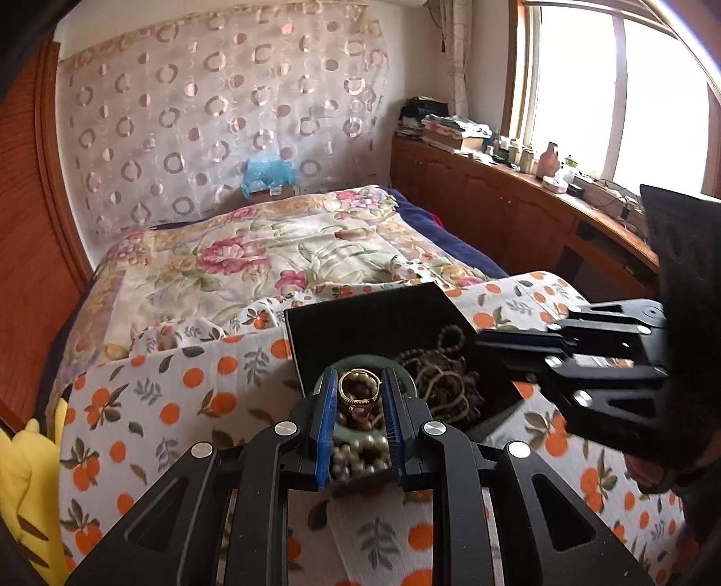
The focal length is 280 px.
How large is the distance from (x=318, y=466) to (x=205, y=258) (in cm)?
99.7

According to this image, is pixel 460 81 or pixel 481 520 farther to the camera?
pixel 460 81

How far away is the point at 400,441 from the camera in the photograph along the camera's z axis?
0.250ft

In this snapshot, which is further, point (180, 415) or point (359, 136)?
point (359, 136)

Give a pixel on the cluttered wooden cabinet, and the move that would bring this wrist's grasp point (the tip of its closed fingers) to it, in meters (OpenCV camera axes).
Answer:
(491,203), offset (0.721, -0.604, 1.195)

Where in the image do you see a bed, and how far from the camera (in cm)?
[279, 252], 90.3 cm

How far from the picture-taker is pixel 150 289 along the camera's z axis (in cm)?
72.9

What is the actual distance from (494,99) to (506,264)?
1201mm

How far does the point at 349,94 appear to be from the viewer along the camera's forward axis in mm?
1522

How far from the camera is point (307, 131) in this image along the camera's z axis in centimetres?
161.7

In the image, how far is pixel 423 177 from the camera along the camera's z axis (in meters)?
1.757

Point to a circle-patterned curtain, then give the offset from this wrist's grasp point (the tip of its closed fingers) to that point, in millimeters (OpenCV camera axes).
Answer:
[216,112], offset (-905, -1258, 1125)

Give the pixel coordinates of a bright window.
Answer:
(617,94)

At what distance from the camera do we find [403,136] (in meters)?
1.819

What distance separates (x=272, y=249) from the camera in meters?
0.918

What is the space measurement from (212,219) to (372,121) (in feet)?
4.560

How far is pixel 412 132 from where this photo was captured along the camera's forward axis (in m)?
1.740

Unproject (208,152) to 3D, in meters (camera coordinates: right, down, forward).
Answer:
(-0.984, -1.000, 1.398)

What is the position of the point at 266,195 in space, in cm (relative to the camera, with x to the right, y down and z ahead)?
(-58.6, -69.6, 157.3)

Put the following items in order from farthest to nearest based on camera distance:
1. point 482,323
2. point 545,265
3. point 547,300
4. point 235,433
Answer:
point 545,265 → point 547,300 → point 482,323 → point 235,433

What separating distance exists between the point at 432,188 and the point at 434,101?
2.384ft
